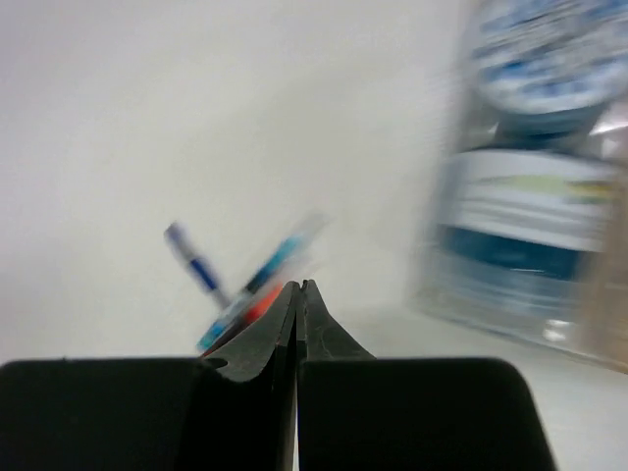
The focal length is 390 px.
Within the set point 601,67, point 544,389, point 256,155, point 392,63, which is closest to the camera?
point 601,67

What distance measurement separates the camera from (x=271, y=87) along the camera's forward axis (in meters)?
0.278

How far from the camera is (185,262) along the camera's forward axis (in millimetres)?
316

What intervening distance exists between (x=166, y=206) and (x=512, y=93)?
26.3 cm

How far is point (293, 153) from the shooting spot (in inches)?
10.71

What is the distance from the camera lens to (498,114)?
21.8cm

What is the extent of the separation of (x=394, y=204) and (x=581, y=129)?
0.105 metres

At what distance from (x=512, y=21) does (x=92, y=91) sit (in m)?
0.348

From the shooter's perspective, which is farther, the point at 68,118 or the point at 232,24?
the point at 68,118

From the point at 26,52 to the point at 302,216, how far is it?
0.363m

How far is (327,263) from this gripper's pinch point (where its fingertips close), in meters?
0.117

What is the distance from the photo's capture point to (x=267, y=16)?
277mm

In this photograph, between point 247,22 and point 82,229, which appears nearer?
point 247,22

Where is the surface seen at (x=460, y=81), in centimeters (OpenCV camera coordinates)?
(8.5, -9.2, 22.6)

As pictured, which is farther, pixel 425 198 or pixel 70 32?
pixel 70 32

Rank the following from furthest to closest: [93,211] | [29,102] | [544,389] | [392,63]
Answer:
[29,102] → [93,211] → [392,63] → [544,389]

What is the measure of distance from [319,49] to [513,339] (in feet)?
0.723

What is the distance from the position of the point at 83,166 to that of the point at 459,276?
1.134 ft

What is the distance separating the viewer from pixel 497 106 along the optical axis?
21.8cm

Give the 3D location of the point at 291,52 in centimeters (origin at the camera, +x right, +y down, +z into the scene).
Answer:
(-1.7, -13.0, 27.0)

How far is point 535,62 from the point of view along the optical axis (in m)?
0.195

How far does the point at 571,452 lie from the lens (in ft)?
0.694

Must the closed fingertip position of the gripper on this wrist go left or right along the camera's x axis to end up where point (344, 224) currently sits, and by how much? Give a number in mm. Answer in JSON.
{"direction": "right", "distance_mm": 24}

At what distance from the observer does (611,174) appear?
19.8 centimetres

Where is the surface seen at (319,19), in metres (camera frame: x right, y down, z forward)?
(0.002, -0.149, 0.261)

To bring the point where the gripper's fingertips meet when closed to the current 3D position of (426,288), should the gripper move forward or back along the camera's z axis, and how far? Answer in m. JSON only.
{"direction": "forward", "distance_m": 0.090}

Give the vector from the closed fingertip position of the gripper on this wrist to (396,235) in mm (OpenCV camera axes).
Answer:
(56, -21, 96)
